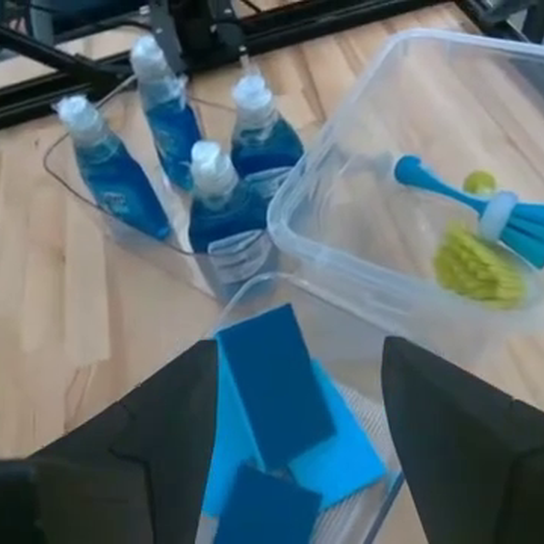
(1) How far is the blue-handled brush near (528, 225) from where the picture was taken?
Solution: 27.9 cm
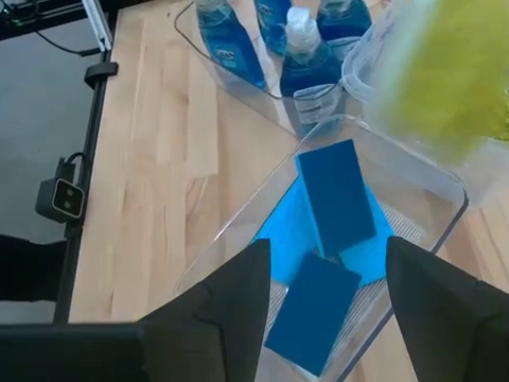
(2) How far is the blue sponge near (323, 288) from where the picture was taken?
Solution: 34.6 cm
